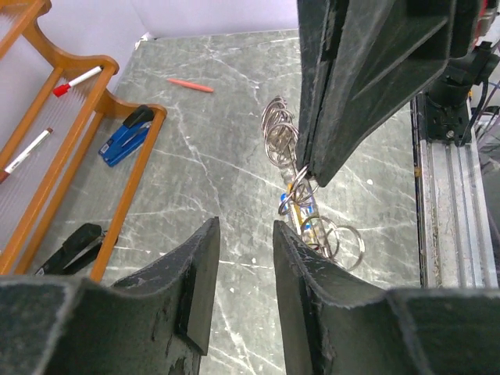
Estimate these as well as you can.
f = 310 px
(1) Would the centre of the photo get closer to the blue stapler seen at <123, 141> if the blue stapler seen at <123, 141> were nudged slightly leftward?
Solution: no
(2) To tow the blue stapler seen at <123, 141> closer to the centre of the photo, which side of it should the rope be tied to, left or right?
Solution: right
